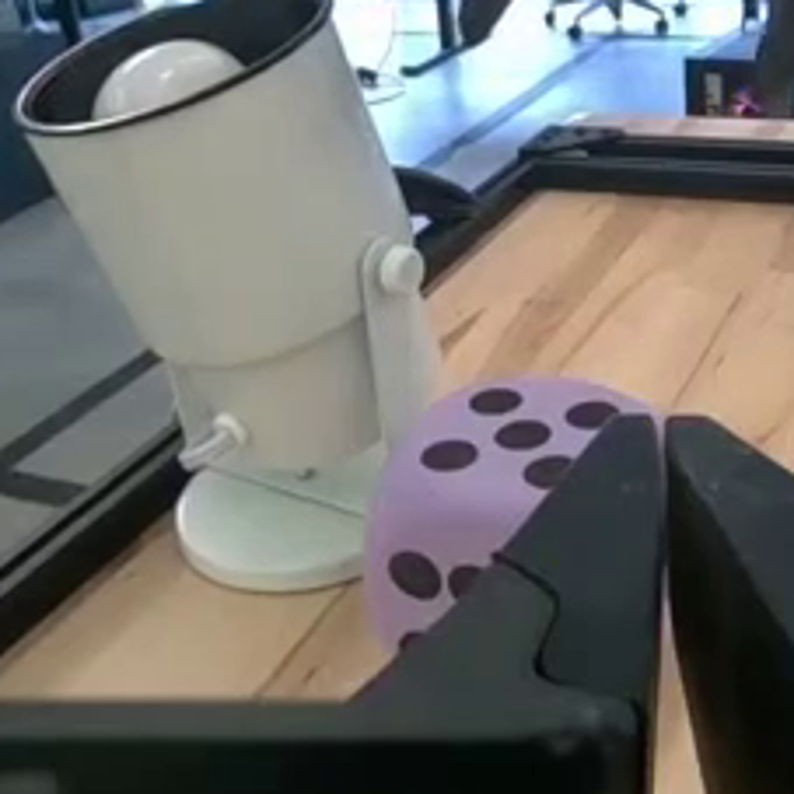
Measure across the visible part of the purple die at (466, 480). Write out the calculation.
True size: about 8.7 cm
Opposite edges: (368, 578), (570, 379)
Size in the image = sqrt((570 - 368)^2 + (578 - 379)^2) = 284 px
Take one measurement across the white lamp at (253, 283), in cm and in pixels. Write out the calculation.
True size: about 21.0 cm
Opposite edges: (158, 11), (355, 572)
Size in the image = sqrt((355 - 158)^2 + (572 - 11)^2) = 595 px
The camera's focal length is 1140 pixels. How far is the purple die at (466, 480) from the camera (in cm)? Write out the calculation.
Distance from the camera = focal length * true size / size in the image = 1140 * 8.7 / 284 = 34.9 cm
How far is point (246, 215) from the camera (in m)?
0.344
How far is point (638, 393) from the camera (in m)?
0.523
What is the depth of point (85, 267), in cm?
303.4
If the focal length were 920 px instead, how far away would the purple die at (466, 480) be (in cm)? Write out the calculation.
Distance from the camera = focal length * true size / size in the image = 920 * 8.7 / 284 = 28.2 cm
